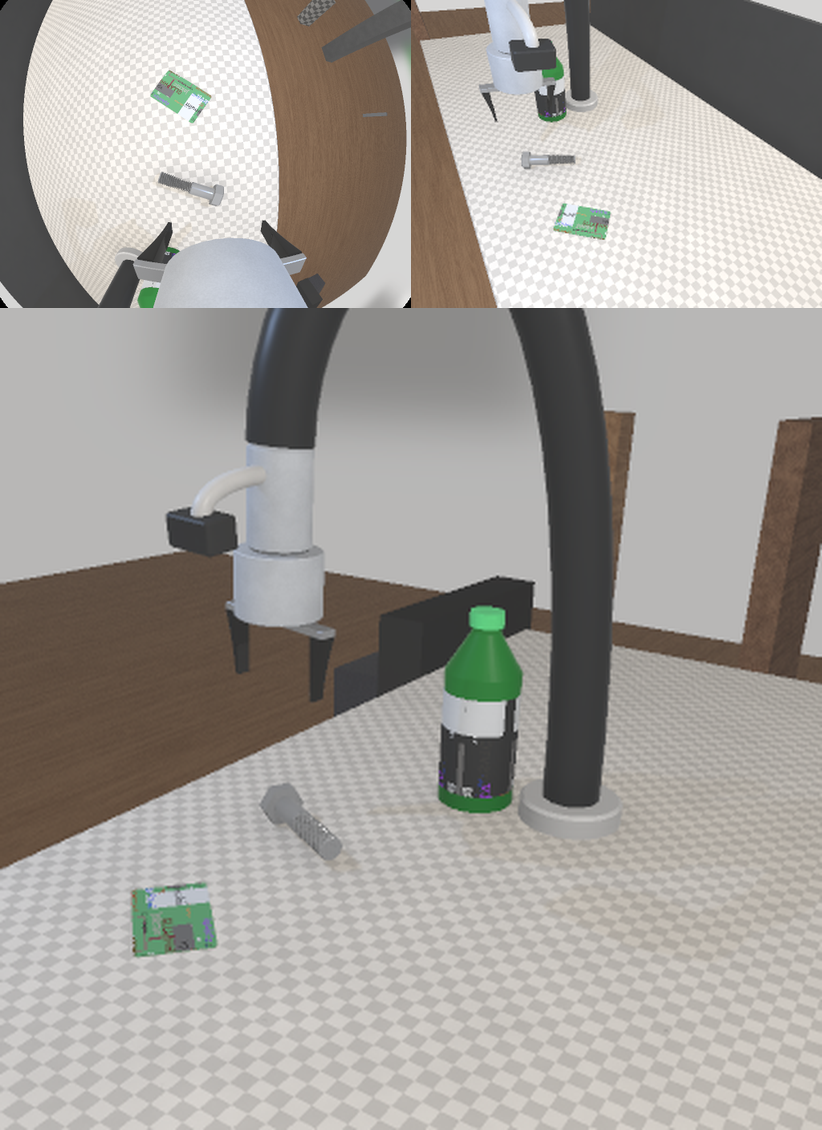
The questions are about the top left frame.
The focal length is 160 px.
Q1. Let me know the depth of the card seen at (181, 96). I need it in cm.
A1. about 23.3 centimetres

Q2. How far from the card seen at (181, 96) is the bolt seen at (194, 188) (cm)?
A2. about 14.4 centimetres

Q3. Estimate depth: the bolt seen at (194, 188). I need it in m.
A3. about 0.226 metres

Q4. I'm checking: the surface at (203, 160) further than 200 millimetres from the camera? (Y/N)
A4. Y

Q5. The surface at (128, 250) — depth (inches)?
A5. about 10.1 inches

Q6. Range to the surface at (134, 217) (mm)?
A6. about 255 millimetres

